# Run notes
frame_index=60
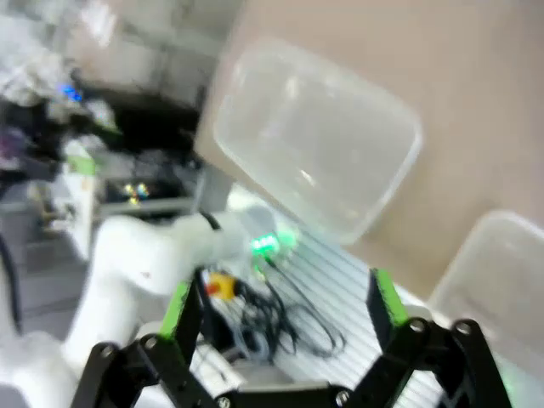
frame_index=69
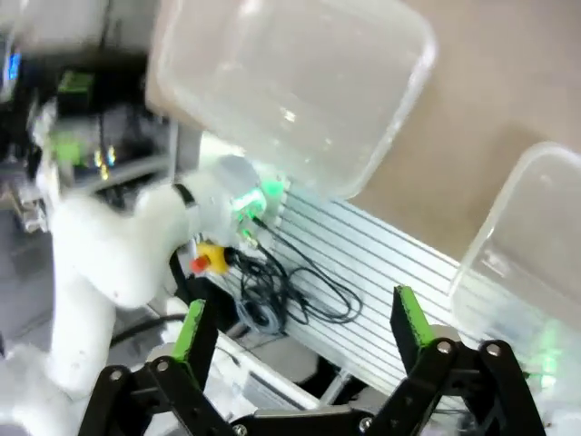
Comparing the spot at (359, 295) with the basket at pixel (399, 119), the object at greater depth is the spot at (359, 295).
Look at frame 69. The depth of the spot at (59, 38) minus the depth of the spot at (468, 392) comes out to 1533 mm.
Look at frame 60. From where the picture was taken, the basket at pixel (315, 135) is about 532 mm away.
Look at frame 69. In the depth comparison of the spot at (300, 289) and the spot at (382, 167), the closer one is the spot at (382, 167).
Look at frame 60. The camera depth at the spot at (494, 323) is 351 mm.
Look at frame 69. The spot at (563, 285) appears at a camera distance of 299 mm.
